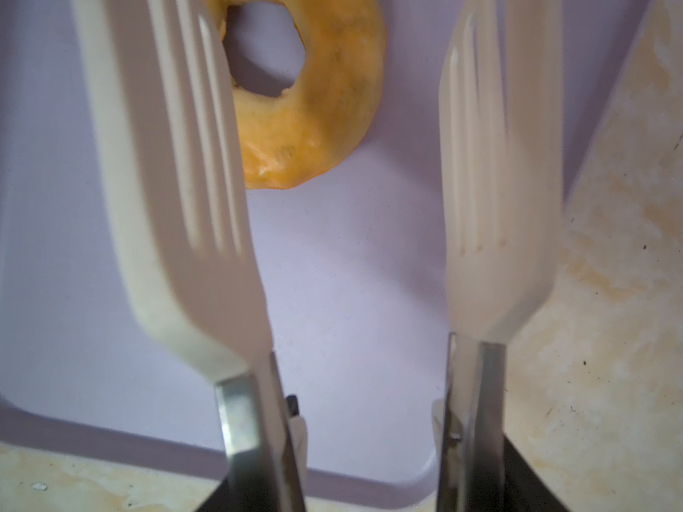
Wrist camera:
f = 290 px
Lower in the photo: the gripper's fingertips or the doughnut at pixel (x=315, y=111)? The gripper's fingertips.
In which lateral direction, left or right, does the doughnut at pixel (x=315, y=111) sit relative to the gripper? Left.
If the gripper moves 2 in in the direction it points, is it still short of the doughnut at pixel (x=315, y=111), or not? Yes.
